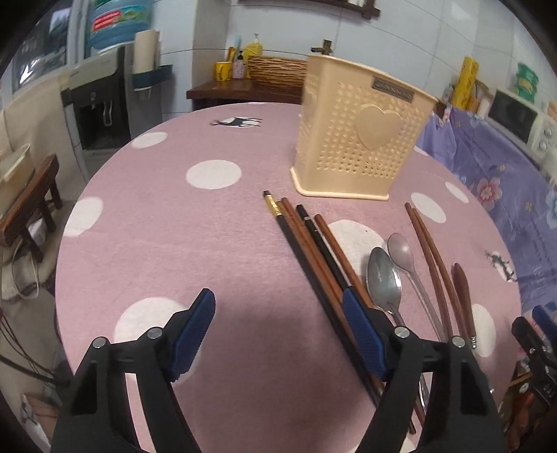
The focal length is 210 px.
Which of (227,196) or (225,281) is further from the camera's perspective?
(227,196)

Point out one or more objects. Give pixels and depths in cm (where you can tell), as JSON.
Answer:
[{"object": "wooden-handled ladle", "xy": [461, 293]}, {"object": "cream perforated utensil holder", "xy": [362, 132], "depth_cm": 18.5}, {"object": "pale translucent spoon", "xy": [400, 251], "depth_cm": 18.9}, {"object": "wooden stool", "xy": [31, 209]}, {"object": "water dispenser", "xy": [101, 105]}, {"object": "metal spoon", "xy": [383, 275], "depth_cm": 15.7}]

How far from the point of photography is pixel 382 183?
0.242 meters

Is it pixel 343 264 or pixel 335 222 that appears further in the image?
pixel 335 222

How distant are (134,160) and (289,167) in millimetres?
242

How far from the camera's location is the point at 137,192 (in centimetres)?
21.4

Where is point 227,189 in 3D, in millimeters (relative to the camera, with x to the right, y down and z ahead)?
(-59, -50, 234)

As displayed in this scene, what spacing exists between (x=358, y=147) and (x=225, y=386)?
23.8cm

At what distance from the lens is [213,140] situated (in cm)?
32.0

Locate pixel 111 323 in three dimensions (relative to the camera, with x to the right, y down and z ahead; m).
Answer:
(-0.128, 0.069, 0.114)

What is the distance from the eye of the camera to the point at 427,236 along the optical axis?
22.0 cm

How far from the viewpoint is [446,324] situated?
5.74 inches

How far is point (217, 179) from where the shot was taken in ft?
0.804

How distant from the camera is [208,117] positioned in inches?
15.84

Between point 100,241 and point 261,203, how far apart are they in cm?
17.9

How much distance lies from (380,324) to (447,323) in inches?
5.81

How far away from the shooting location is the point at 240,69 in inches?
32.32

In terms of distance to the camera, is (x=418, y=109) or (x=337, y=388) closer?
(x=337, y=388)
